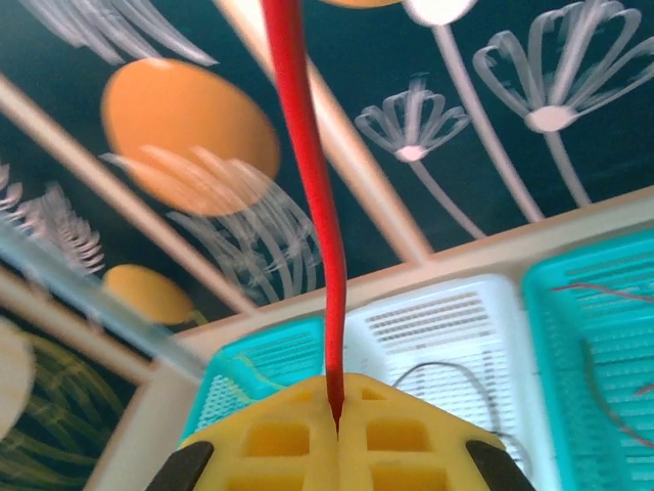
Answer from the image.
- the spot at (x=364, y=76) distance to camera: 42.5 cm
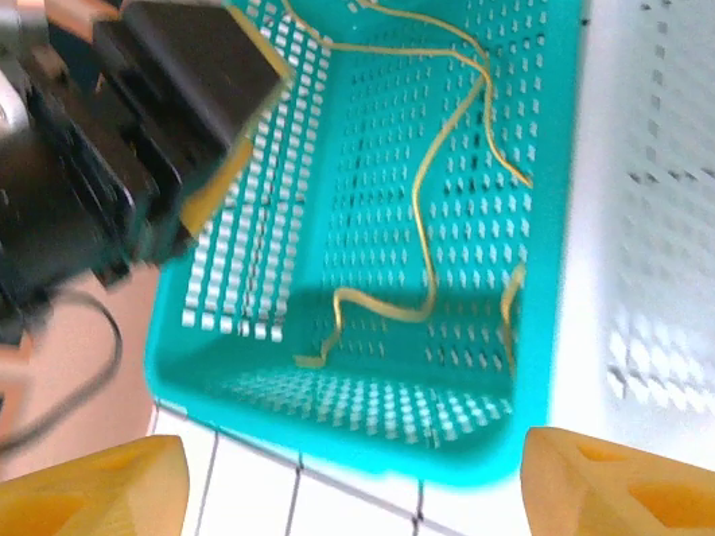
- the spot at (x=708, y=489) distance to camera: 7.0 cm
